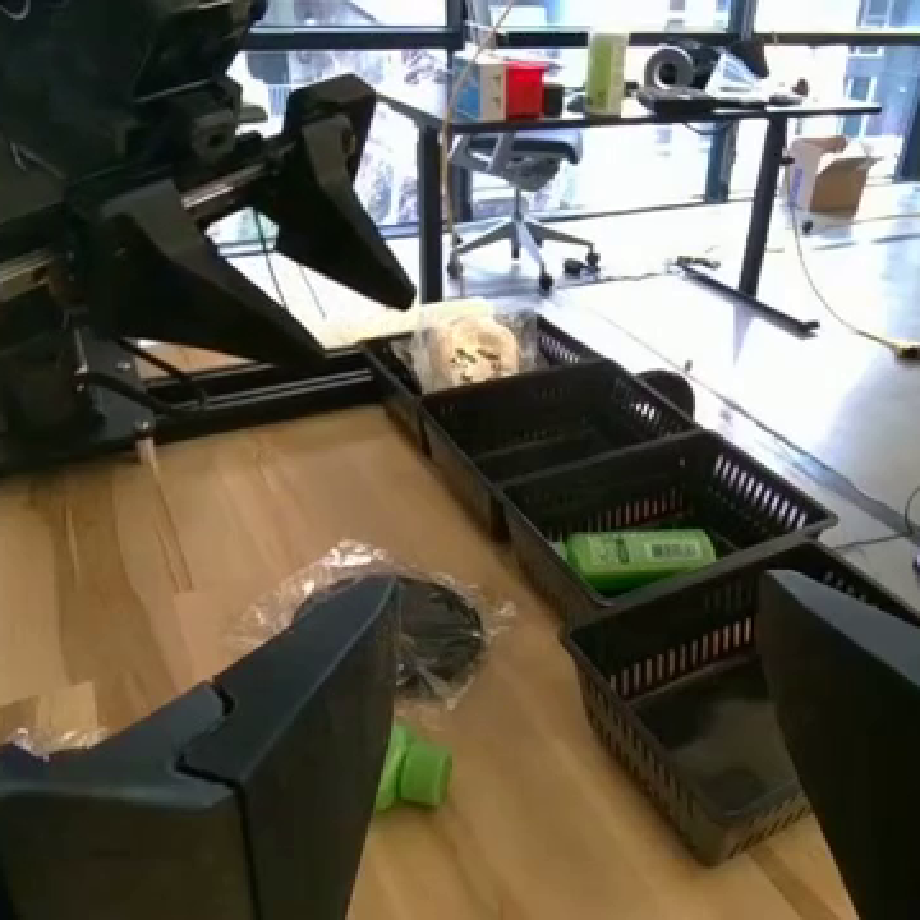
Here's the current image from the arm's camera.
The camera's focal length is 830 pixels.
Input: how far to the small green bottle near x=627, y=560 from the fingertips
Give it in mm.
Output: 349
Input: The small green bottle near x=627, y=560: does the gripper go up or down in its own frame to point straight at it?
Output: down
